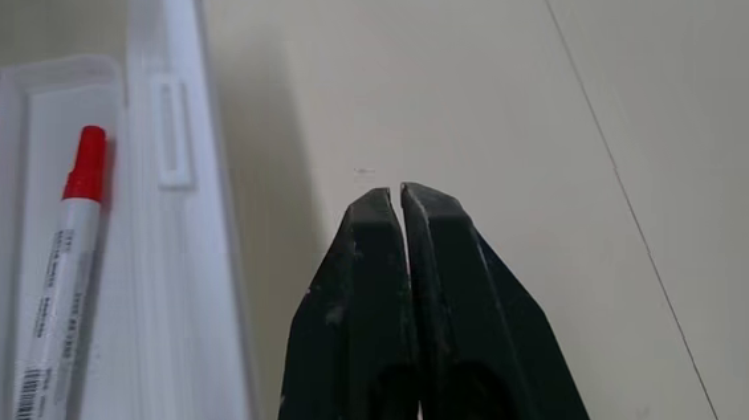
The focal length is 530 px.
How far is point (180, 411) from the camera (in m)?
0.16
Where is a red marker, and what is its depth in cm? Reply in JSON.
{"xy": [45, 379], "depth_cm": 16.1}
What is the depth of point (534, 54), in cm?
25.6
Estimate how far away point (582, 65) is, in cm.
25.5
